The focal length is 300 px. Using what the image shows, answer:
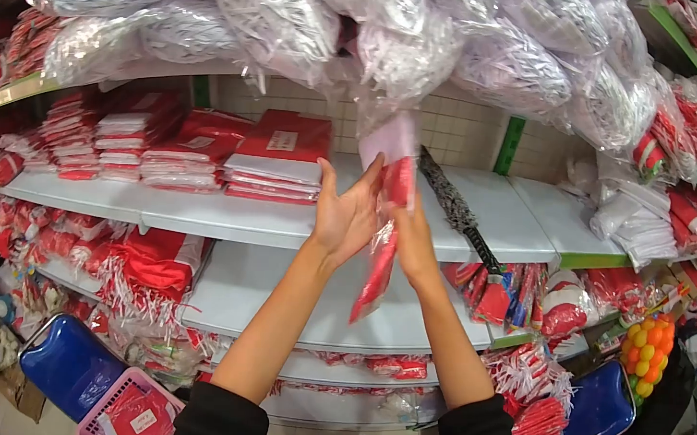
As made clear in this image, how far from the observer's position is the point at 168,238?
27.47 inches

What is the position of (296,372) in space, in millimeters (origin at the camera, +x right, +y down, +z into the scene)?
(-184, 596, 1001)

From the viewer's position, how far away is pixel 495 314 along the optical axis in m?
0.748

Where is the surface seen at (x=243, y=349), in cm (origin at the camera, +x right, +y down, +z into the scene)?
(-11.3, 14.9, 28.8)

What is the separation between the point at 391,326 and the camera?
76.5 centimetres

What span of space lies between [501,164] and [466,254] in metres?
0.421

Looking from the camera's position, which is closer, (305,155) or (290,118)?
(305,155)

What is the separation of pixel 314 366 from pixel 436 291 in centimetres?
81.8

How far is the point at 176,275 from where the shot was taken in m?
0.642

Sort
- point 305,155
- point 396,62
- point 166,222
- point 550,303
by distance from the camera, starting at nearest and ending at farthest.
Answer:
point 396,62
point 166,222
point 305,155
point 550,303

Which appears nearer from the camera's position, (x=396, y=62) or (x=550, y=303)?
(x=396, y=62)

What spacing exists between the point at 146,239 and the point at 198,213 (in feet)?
1.022

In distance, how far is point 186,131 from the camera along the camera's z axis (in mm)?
646

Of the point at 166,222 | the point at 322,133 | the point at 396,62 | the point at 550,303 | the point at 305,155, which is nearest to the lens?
the point at 396,62

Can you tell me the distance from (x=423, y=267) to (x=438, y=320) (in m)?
0.071

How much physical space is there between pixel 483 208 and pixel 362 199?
43.0 centimetres

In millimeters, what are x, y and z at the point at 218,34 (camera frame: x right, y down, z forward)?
(-125, -177, 226)

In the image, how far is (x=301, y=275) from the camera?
0.337 meters

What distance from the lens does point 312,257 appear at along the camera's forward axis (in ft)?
1.113

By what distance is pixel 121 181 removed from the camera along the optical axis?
1.749ft

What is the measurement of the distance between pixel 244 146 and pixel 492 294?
0.737 m

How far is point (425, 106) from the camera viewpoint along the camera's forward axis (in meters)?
0.709

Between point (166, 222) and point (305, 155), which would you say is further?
point (305, 155)
